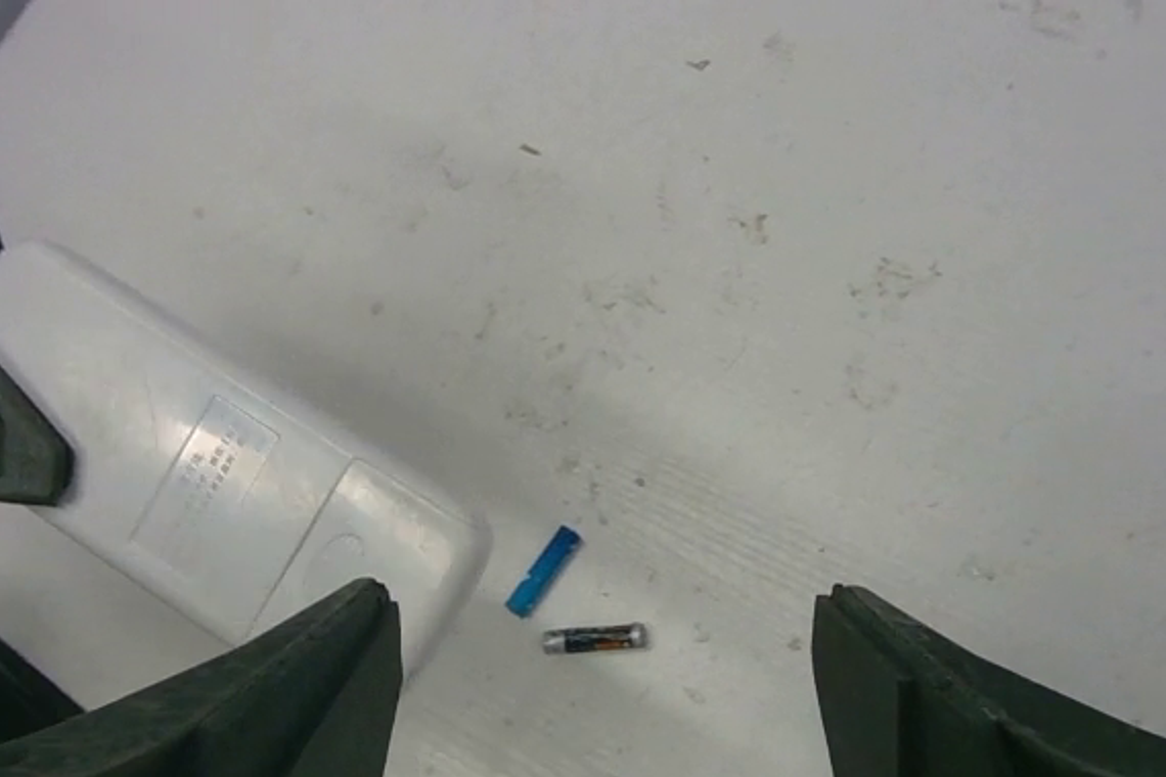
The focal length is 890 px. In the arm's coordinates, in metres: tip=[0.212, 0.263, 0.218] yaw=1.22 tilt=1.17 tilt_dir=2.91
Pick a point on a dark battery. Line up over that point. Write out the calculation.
Dark battery: at (577, 638)
Where the gripper would land: (763, 679)
Gap right in the picture: about -0.073 m
Gap up in the picture: about 0.017 m
Picture right, in the arm's axes = (cos(yaw), sin(yaw)) = (cos(1.22), sin(1.22)) = (0.344, 0.939)
Picture up, in the arm's axes = (-sin(yaw), cos(yaw)) = (-0.939, 0.344)
Move = gap right * picture right + gap up * picture up = -0.073 * (0.344, 0.939) + 0.017 * (-0.939, 0.344) = (-0.041, -0.063) m
Target = tip + move = (0.212, 0.263) + (-0.041, -0.063) = (0.171, 0.200) m
Length of the move = sqrt((-0.041)^2 + (-0.063)^2) = 0.075 m
Lined up already (within 0.02 m)? 0.075 >= 0.02, so no
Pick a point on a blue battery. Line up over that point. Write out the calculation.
Blue battery: at (567, 540)
Where the gripper would land: (763, 679)
Gap right in the picture: about -0.079 m
Gap up in the picture: about 0.058 m
Picture right, in the arm's axes = (cos(yaw), sin(yaw)) = (cos(1.22), sin(1.22)) = (0.344, 0.939)
Picture up, in the arm's axes = (-sin(yaw), cos(yaw)) = (-0.939, 0.344)
Move = gap right * picture right + gap up * picture up = -0.079 * (0.344, 0.939) + 0.058 * (-0.939, 0.344) = (-0.082, -0.054) m
Target = tip + move = (0.212, 0.263) + (-0.082, -0.054) = (0.130, 0.209) m
Length of the move = sqrt((-0.082)^2 + (-0.054)^2) = 0.098 m
Lined up already (within 0.02 m)? 0.098 >= 0.02, so no
